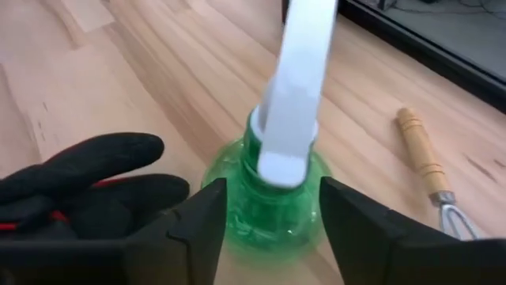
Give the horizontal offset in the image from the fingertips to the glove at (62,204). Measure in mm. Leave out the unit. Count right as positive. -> -131
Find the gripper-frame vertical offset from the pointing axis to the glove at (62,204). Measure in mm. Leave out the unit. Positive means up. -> -37
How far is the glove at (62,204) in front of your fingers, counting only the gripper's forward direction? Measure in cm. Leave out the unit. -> 4.3
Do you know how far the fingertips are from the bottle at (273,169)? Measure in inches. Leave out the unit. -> 1.5
